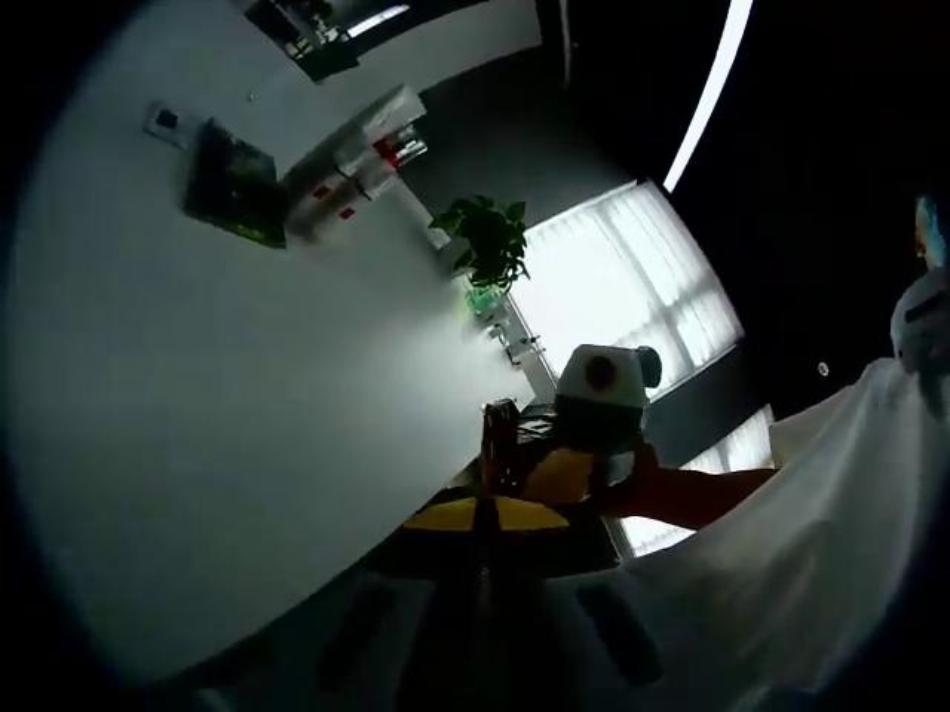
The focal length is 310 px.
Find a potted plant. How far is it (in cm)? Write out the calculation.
Position in the image: (486, 230)
Endpoints: (447, 244), (525, 243)
Apparent size = √((525 − 447)² + (244 − 243)²) = 78 px
Real size ≈ 28.6 cm
Distance = focal length × real size / apparent size = 310 × 28.6 / 78 = 113.7 cm
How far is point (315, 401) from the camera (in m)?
0.21
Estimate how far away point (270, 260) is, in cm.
21.8
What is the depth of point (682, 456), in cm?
209.7
